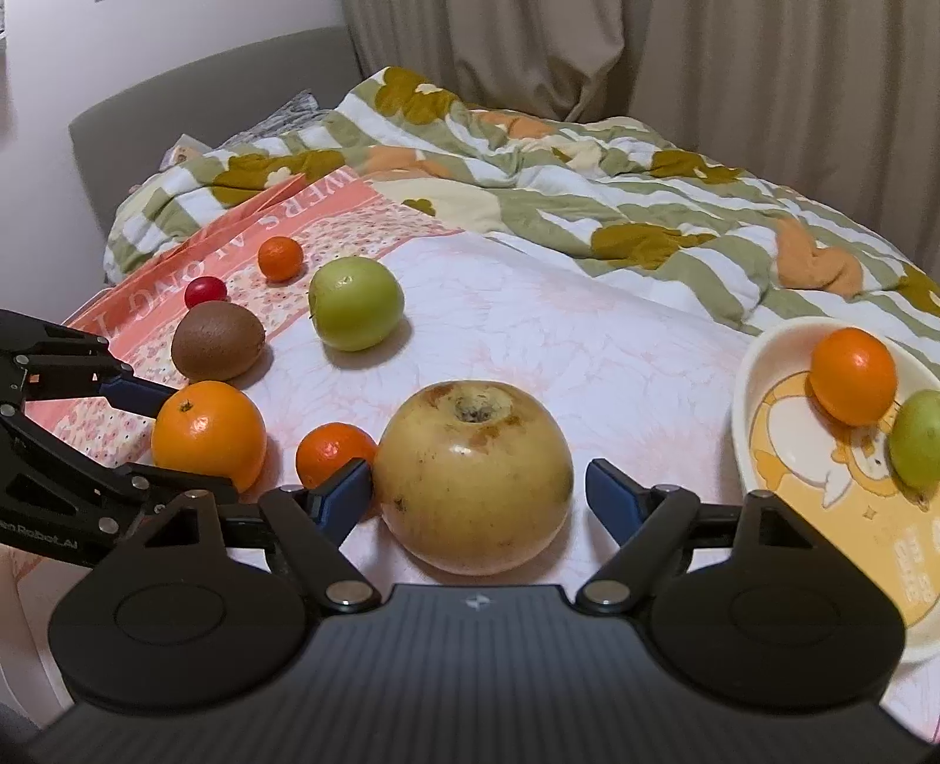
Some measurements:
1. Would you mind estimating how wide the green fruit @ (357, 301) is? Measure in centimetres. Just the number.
5.2
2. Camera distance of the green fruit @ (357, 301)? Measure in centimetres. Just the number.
22.4
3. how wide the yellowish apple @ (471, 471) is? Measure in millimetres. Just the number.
66
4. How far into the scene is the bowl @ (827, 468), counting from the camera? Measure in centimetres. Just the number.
16.4
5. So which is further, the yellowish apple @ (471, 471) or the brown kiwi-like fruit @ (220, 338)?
brown kiwi-like fruit
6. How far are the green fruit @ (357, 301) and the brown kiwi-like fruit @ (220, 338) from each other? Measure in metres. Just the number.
0.085
